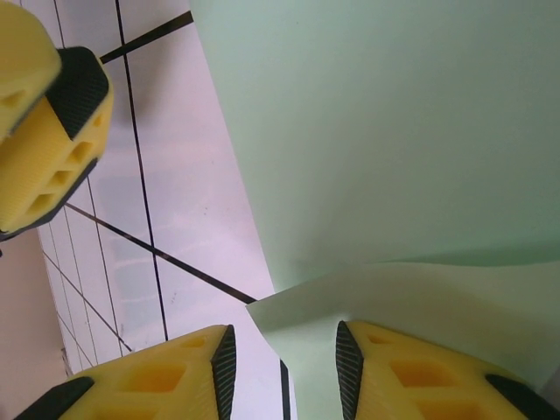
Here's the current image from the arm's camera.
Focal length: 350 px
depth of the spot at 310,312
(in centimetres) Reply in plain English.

The estimated depth of the spot at 310,312 from the camera is 10.0 cm.

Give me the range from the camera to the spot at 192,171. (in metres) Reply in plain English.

The range from the camera to the spot at 192,171 is 0.138 m.

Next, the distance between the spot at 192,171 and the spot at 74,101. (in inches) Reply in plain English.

The straight-line distance between the spot at 192,171 and the spot at 74,101 is 1.8 in.

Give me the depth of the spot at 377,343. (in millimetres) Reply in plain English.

The spot at 377,343 appears at a camera distance of 78 mm.

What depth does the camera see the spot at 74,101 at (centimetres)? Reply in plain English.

The range from the camera to the spot at 74,101 is 10.5 cm.

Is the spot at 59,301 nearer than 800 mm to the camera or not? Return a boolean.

True

